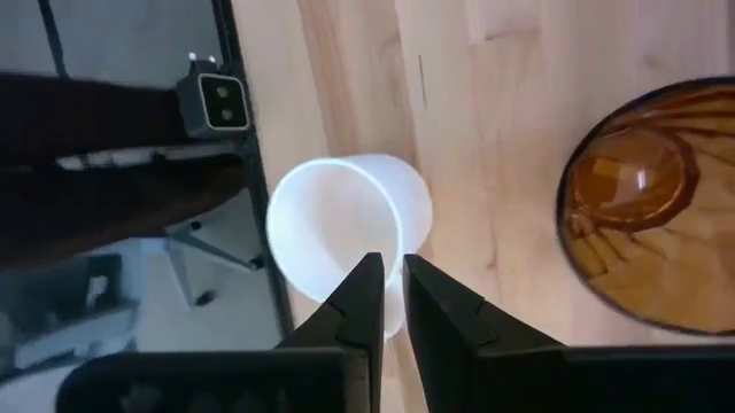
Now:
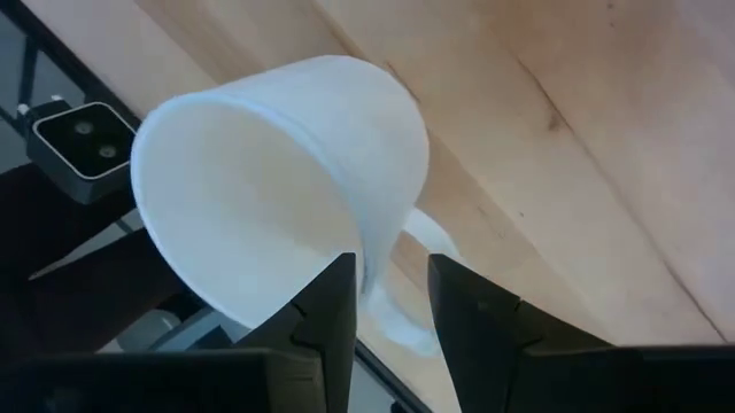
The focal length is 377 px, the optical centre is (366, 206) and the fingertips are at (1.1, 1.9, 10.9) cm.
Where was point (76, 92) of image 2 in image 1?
[222, 60]
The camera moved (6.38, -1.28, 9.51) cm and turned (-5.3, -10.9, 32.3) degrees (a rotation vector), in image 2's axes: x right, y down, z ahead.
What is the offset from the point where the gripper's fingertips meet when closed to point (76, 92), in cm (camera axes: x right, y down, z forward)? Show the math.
In image 1: (222, 60)
Lens distortion: small
With the camera's turn undone = (222, 60) rotated by (5.3, 10.9, -32.3) degrees = (232, 110)
Parallax in x = 232 − 76 = 156 px
Pixels from centre = 232 − 366 = -134 px
Depth = (focal length × move right − pixels from centre × move ahead) ÷ parallax = (377 × 6.38 − (-134) × 9.51) ÷ 156 = (2405.26 − (-1274.34)) ÷ 156 = 3679.6 ÷ 156 = 23.6 cm
Right of the camera ≈ -18.4 cm
Down from the camera ≈ -7.3 cm
Offset = (right, down, depth) − fingertips = (-18.4, -7.3, 23.6) − (1.1, 1.9, 10.9) = (-19.5, -9.2, 12.7) cm
Between the fingers? no
